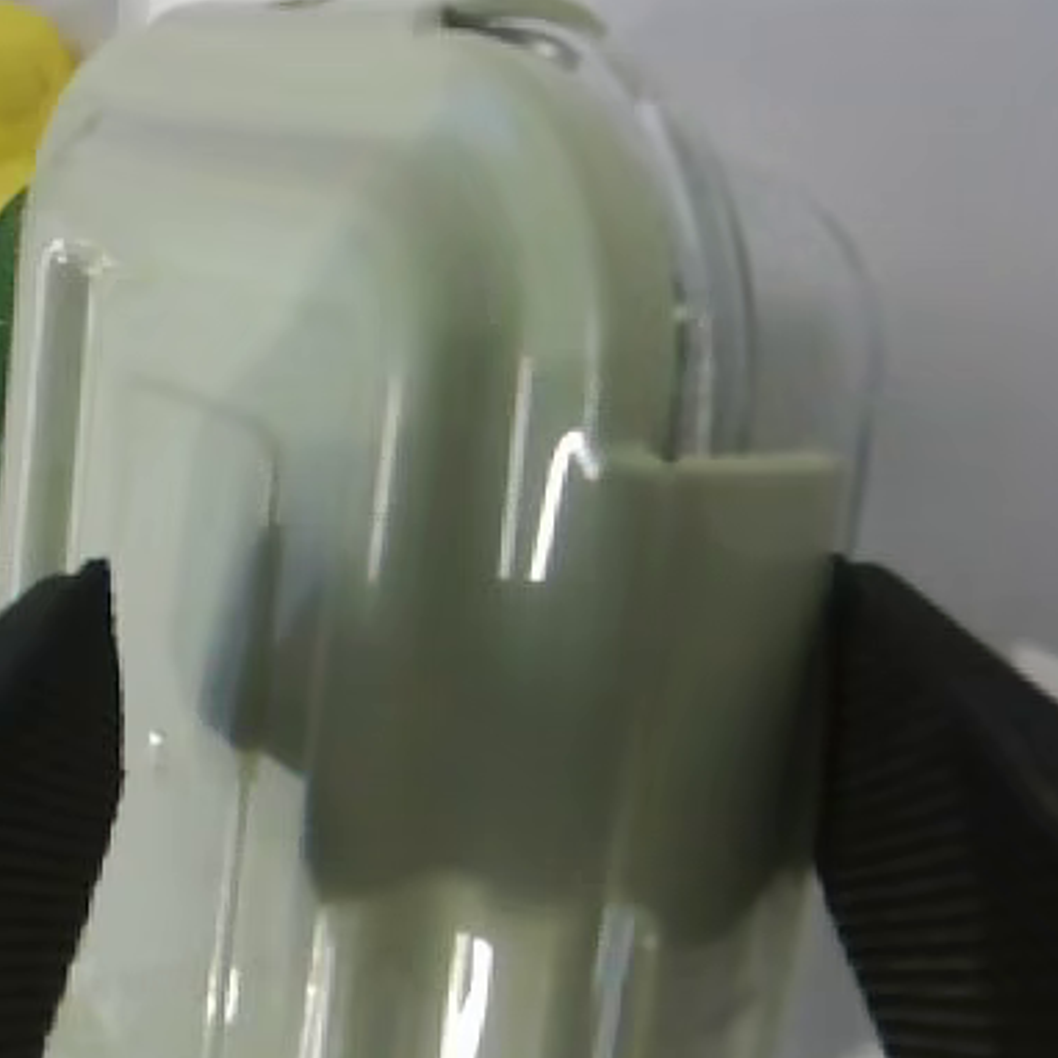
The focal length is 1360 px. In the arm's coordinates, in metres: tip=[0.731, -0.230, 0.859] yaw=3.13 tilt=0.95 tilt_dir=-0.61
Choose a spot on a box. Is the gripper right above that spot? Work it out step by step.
Box: at (433, 555)
Going straight down, the gripper lands at: (450, 649)
Offset right in the picture ≈ 0.011 m
Offset up in the picture ≈ 0.010 m
Picture right, in the arm's axes = (cos(yaw), sin(yaw)) = (cos(3.13), sin(3.13)) = (-1.000, 0.012)
Picture up, in the arm's axes = (-sin(yaw), cos(yaw)) = (-0.012, -1.000)
Move = offset right * picture right + offset up * picture up = 0.011 * (-1.000, 0.012) + 0.010 * (-0.012, -1.000) = (-0.011, -0.010) m
New position = tip + move = (0.731, -0.230) + (-0.011, -0.010) = (0.720, -0.240) m
Length of the move = sqrt((-0.011)^2 + (-0.010)^2) = 0.015 m
Lined up (within 0.02 m)? 0.015 < 0.02, so yes
